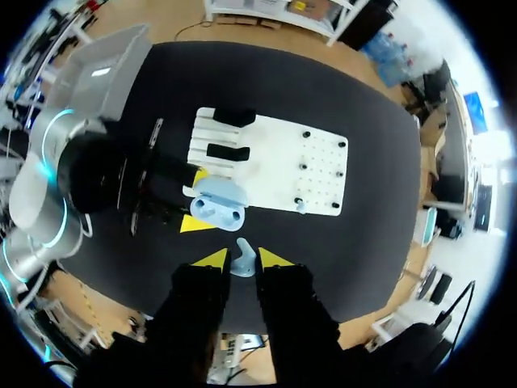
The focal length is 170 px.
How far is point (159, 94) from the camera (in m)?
0.270
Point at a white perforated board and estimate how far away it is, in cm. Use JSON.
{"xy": [273, 179], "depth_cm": 28.7}
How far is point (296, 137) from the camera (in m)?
0.288
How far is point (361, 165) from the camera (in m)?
0.307
